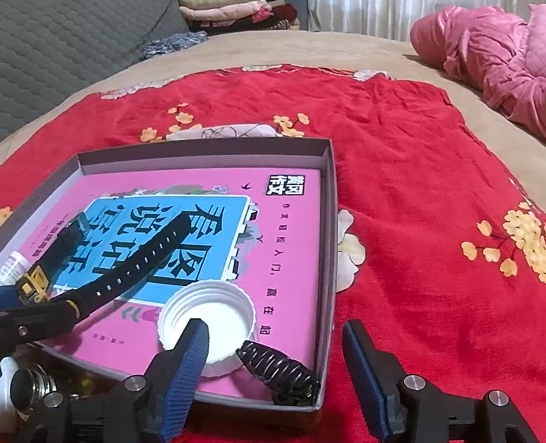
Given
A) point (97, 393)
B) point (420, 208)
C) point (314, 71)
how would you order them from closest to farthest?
point (97, 393), point (420, 208), point (314, 71)

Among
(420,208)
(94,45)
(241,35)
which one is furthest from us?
(241,35)

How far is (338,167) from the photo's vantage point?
0.904 feet

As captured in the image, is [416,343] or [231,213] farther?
[231,213]

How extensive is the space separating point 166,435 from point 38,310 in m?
0.106

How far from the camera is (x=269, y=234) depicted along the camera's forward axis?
0.205 meters

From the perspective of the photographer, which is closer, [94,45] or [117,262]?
[117,262]

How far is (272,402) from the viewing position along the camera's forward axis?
115 mm

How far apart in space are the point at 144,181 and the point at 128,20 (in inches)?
49.20

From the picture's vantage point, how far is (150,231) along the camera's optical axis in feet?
0.710

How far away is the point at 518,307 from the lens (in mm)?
143

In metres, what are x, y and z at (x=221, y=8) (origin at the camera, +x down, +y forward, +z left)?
(-1.287, 1.425, 0.308)

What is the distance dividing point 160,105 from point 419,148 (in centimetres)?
39.8

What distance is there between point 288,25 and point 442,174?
1.926 m

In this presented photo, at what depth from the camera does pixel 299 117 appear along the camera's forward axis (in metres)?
0.362

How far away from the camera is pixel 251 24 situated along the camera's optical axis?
1.497 meters

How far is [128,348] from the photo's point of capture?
0.458ft

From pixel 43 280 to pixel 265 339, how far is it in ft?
0.523

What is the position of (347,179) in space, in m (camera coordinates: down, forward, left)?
(-0.039, 0.260, -0.067)

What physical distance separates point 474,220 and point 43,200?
43.0 centimetres

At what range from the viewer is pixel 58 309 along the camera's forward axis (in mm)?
122

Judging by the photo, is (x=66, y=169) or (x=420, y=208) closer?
(x=420, y=208)

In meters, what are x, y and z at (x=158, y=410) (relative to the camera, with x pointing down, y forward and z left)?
(0.049, 0.062, 0.031)
